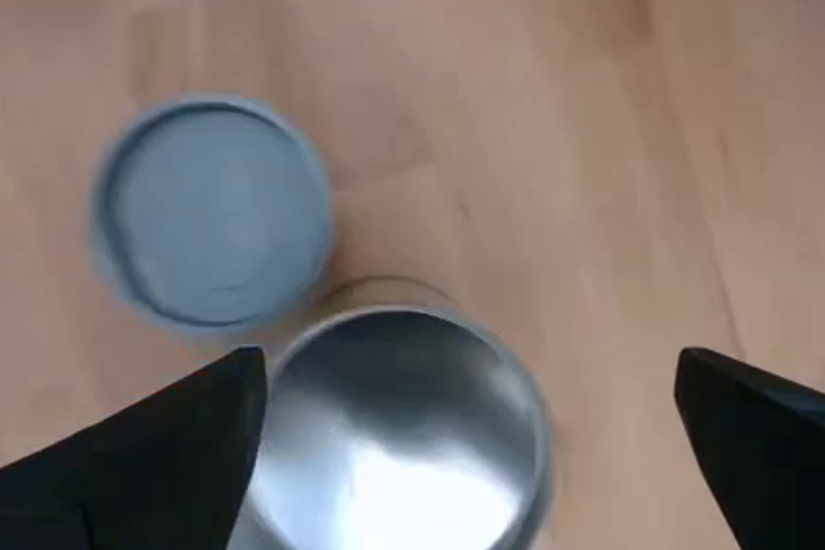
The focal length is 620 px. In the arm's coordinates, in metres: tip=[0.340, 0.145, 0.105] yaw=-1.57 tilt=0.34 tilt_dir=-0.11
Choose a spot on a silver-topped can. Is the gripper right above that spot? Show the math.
Silver-topped can: at (399, 443)
Spot straight below the gripper: (467, 346)
Gap right in the image ≈ -0.015 m
Gap up in the image ≈ -0.021 m
Image right, in the arm's axes = (cos(yaw), sin(yaw)) = (cos(-1.57), sin(-1.57)) = (0.001, -1.000)
Image up, in the arm's axes = (-sin(yaw), cos(yaw)) = (1.000, 0.001)
Move = gap right × image right + gap up × image up = -0.015 × (0.001, -1.000) + (-0.021) × (1.000, 0.001) = (-0.021, 0.015) m
New position = tip + move = (0.340, 0.145) + (-0.021, 0.015) = (0.319, 0.160) m
Distance to move = √((-0.021)² + 0.015²) = 0.026 m
Lined up (within 0.02 m)? 0.026 ≥ 0.02, so no
